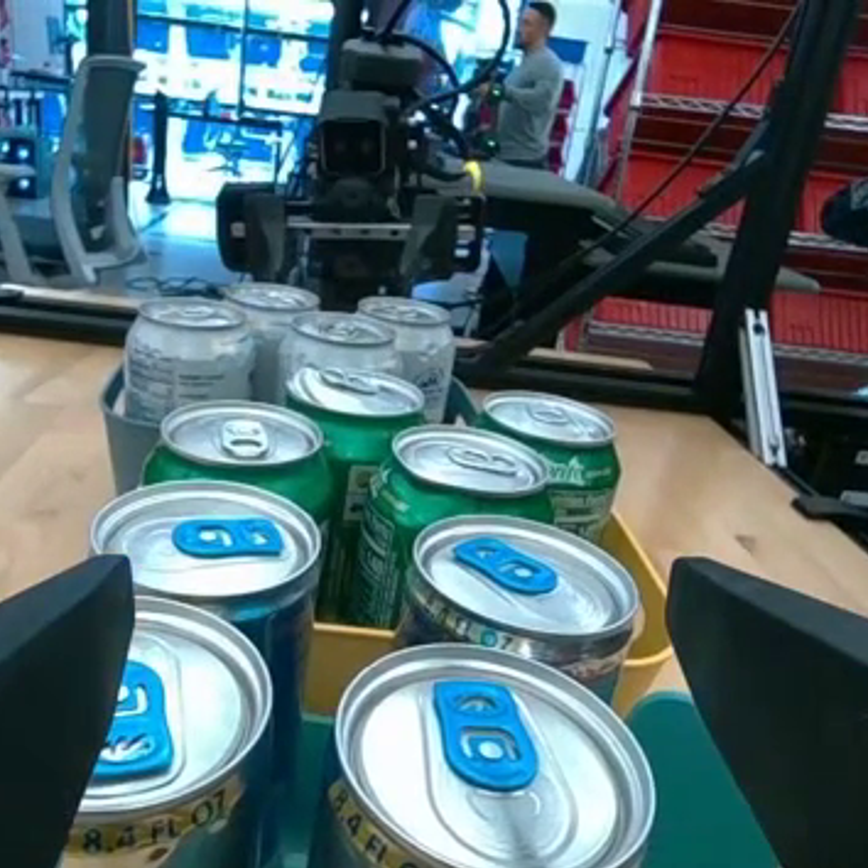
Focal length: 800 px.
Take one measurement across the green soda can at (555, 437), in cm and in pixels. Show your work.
Physical size ≈ 6.4 cm
Opposite edges: (522, 393), (610, 510)
Size in pixels = sqrt((610 - 522)^2 + (510 - 393)^2) = 146 px
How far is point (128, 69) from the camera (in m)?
2.739
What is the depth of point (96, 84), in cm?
271.7
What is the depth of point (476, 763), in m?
0.131
